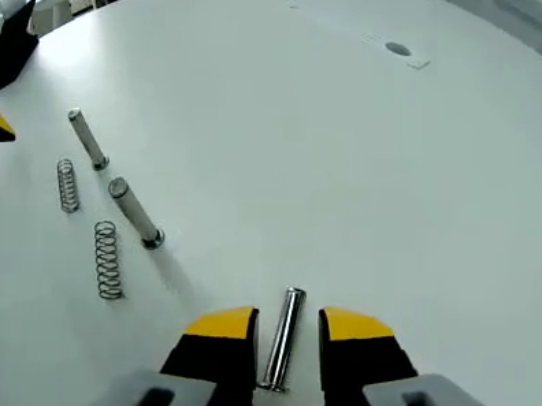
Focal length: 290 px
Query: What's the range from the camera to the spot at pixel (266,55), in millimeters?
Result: 319 millimeters
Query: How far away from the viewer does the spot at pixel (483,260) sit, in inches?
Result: 6.6 inches
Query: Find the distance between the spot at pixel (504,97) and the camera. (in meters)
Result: 0.292 meters
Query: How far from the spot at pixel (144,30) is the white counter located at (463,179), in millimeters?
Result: 501 millimeters
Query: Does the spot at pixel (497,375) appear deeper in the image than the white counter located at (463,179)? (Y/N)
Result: N
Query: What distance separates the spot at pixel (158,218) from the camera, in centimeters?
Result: 19.2 centimeters
